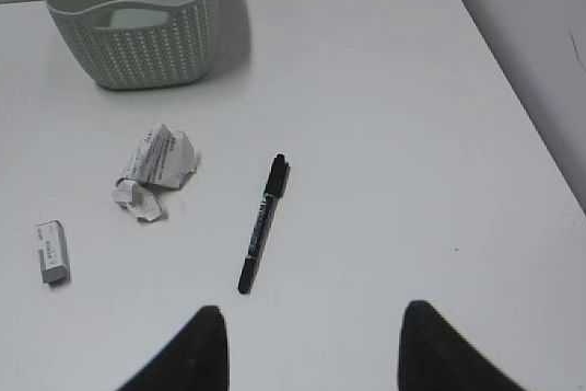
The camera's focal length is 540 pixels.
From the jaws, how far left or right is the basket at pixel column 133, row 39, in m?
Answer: left by 0.151
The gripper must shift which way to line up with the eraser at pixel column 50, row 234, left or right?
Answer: left
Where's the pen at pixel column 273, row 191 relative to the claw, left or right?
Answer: left
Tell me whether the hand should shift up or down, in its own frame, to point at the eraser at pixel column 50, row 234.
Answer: down
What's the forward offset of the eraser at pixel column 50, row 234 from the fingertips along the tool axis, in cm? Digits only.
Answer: 27.4
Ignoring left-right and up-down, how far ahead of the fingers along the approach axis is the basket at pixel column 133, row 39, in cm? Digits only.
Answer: 40.3
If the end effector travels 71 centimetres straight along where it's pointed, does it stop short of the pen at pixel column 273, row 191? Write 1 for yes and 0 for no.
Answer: 0
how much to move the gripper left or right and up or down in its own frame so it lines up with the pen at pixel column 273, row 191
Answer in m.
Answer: left by 0.029, down by 0.075
